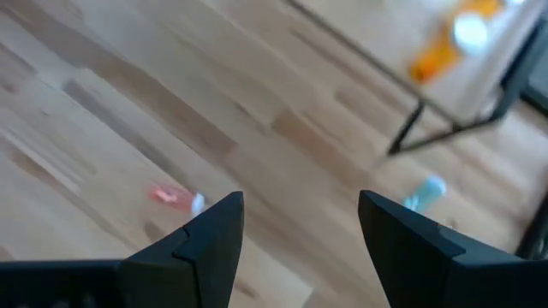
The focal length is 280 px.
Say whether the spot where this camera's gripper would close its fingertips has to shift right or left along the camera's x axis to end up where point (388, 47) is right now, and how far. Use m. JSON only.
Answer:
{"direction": "right", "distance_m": 0.088}

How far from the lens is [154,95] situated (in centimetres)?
37.5

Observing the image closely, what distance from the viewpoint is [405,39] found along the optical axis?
0.839 feet

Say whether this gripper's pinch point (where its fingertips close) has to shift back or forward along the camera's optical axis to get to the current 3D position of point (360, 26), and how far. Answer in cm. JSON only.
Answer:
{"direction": "forward", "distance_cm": 14.6}

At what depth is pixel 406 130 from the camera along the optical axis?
401 mm

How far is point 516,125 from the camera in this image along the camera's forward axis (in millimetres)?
422

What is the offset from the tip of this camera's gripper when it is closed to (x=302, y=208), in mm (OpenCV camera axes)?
(19, 53, 257)

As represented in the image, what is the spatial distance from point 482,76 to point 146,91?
1.275 feet

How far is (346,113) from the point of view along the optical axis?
397 millimetres

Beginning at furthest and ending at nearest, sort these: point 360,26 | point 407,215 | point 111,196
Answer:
point 111,196 > point 360,26 > point 407,215

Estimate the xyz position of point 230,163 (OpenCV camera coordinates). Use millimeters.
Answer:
(-65, 13, 368)

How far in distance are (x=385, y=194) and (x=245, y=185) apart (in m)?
0.192

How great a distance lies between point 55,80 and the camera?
36.6cm

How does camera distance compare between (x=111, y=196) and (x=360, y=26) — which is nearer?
(x=360, y=26)

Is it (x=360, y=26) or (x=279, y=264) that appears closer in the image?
(x=360, y=26)

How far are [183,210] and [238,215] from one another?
0.288 m

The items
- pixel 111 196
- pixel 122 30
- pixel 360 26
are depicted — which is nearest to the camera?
pixel 360 26

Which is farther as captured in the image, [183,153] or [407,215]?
[183,153]

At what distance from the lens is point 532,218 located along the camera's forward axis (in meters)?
0.394

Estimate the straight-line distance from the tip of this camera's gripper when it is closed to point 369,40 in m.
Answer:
0.201

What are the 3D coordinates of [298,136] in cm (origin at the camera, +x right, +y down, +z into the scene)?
(2.5, -2.4, 38.4)

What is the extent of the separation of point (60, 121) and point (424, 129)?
0.500 m

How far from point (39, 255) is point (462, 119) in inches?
18.97

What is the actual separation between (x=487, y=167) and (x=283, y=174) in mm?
303

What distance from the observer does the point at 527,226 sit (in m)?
0.393

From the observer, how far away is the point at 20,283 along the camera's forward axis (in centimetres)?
3.5

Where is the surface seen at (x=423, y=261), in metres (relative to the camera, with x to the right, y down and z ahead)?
(0.035, 0.026, 0.067)
